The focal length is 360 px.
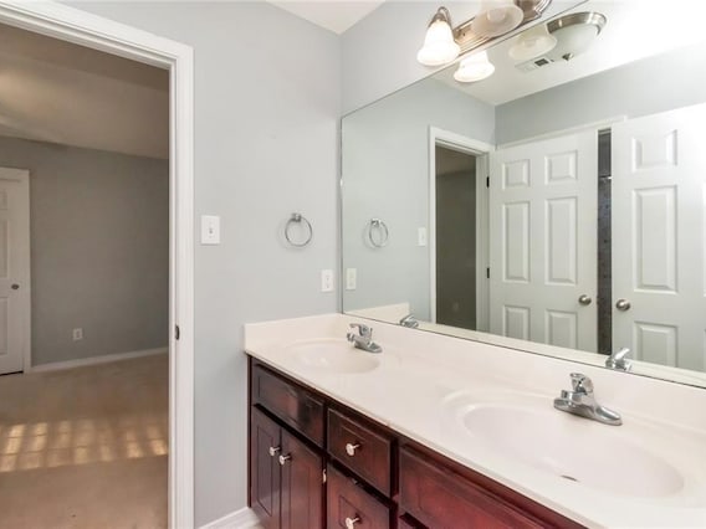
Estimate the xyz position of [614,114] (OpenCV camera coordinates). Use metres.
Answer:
(0.79, -0.45, 1.12)

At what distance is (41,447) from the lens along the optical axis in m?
2.15

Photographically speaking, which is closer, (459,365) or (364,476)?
(364,476)

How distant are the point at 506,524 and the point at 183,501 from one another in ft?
4.27

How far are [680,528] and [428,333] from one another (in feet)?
3.22

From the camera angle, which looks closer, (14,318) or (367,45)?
(367,45)

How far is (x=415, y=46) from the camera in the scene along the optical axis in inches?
62.2

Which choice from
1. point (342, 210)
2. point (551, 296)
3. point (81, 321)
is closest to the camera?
point (551, 296)

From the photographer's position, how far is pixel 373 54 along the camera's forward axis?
5.78 ft

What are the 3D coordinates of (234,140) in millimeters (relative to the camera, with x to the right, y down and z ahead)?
(-528, -548, 1561)

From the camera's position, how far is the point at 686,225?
1.00m

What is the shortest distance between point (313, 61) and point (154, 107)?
1745mm

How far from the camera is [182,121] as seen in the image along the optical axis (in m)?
1.41

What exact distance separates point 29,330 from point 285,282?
137 inches

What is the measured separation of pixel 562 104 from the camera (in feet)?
4.02

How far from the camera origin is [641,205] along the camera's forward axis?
1075 mm

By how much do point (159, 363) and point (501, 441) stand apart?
3.97 m

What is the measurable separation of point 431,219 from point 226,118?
1.02m

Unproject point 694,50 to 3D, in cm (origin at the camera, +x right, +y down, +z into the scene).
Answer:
(89, -56, 99)

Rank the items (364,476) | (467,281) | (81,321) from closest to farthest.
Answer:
(364,476), (467,281), (81,321)

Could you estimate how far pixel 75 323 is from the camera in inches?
149

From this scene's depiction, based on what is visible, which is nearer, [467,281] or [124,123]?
[467,281]

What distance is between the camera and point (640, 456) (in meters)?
0.84
